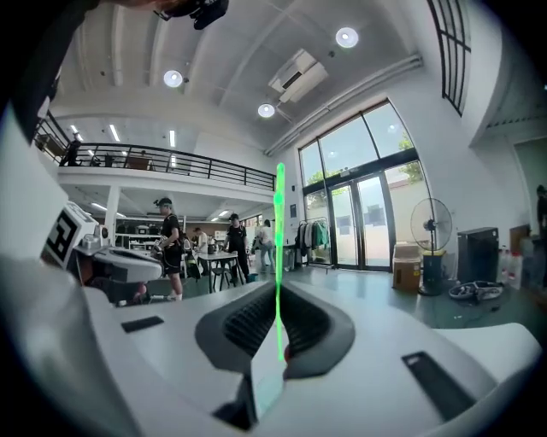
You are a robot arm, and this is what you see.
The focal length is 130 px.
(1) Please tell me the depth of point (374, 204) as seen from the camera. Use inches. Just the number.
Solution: 109.8
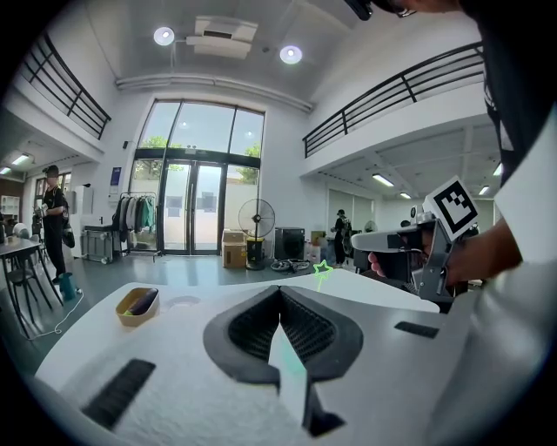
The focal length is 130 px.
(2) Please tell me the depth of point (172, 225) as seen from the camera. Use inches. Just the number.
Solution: 110.5
